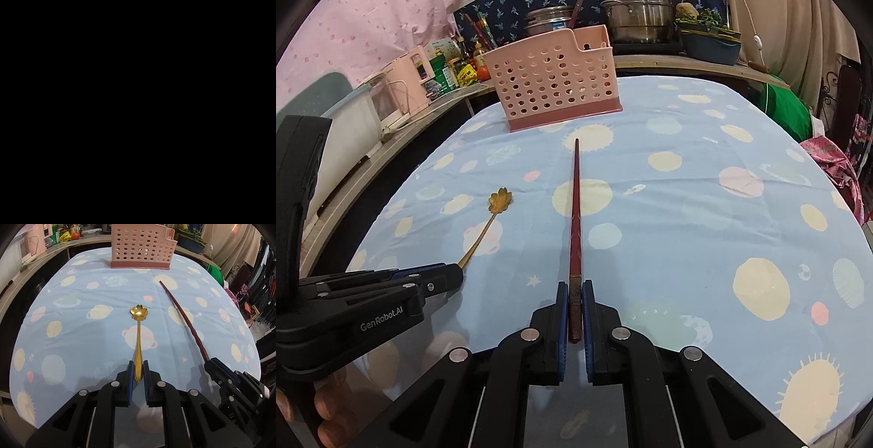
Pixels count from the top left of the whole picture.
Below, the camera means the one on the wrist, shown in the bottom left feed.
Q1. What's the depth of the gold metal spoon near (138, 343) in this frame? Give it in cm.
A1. Around 14.8 cm.

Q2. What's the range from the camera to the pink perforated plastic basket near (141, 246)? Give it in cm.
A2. Estimated at 20.4 cm.

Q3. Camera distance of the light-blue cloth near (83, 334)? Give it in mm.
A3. Estimated at 144 mm.

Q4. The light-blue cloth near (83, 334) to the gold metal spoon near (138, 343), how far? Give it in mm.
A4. Looks like 84 mm.

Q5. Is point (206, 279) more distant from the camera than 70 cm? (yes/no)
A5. no

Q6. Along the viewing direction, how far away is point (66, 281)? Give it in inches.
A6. I'd say 8.2 in.

